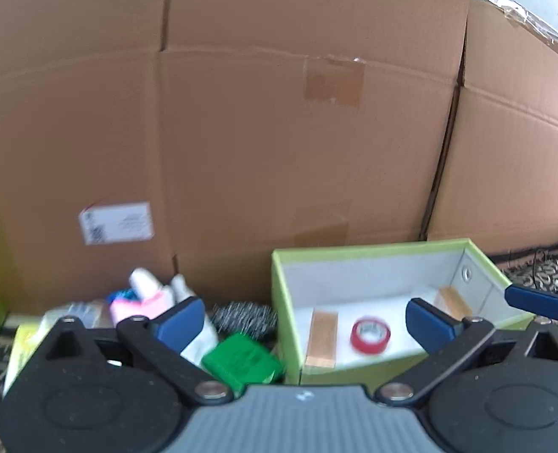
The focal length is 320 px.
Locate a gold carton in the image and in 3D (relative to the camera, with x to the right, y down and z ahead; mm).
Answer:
(290, 322), at (9, 84, 266)

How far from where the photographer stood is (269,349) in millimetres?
348

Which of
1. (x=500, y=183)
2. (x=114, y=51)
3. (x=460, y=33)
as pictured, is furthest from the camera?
(x=500, y=183)

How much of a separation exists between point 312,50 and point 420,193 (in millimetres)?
240

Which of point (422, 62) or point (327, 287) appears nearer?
point (422, 62)

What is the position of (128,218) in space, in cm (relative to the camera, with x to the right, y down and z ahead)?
(-16.1, -0.9, 31.0)

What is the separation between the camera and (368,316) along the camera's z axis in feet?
1.203

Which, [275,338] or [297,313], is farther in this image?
[297,313]

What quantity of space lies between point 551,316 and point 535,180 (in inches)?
16.70

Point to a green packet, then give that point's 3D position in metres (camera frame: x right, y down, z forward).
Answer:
(241, 361), at (-0.039, 0.135, 0.295)

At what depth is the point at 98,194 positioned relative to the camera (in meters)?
0.289

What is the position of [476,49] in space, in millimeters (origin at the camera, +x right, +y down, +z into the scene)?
(252, -233, 302)

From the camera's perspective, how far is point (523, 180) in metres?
0.428

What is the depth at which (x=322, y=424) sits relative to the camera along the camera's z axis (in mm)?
51

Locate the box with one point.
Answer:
(286, 287)

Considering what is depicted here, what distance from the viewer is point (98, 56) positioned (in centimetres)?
22.5

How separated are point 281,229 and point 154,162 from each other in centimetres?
16.1

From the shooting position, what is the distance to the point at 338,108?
0.309 m

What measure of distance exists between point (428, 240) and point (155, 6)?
1.485 feet

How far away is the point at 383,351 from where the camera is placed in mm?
336
